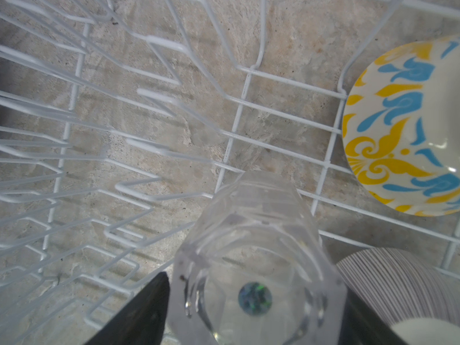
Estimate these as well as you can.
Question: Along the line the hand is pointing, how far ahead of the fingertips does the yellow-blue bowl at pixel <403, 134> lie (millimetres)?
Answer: The gripper's remaining advance to be level with the yellow-blue bowl at pixel <403, 134> is 46mm.

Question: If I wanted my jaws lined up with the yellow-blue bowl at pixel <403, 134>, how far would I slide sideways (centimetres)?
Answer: The left/right displacement of the yellow-blue bowl at pixel <403, 134> relative to the tool tip is 9.2cm right.

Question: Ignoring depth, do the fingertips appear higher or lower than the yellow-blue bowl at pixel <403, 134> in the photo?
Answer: The fingertips are lower in the photo.

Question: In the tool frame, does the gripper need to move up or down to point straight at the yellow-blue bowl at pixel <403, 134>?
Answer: For pointing at the yellow-blue bowl at pixel <403, 134>, the required vertical shift in gripper coordinates is up.

